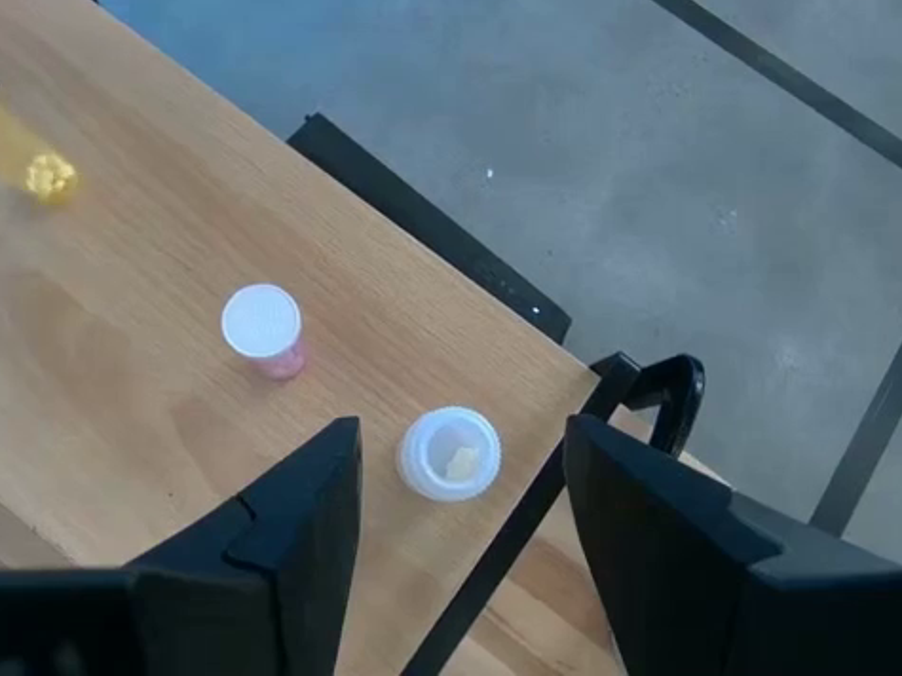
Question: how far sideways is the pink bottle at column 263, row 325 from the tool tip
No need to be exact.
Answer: About 6 cm to the left, I think.

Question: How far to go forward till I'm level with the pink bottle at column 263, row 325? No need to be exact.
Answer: Roughly 10 cm ahead of the tips.

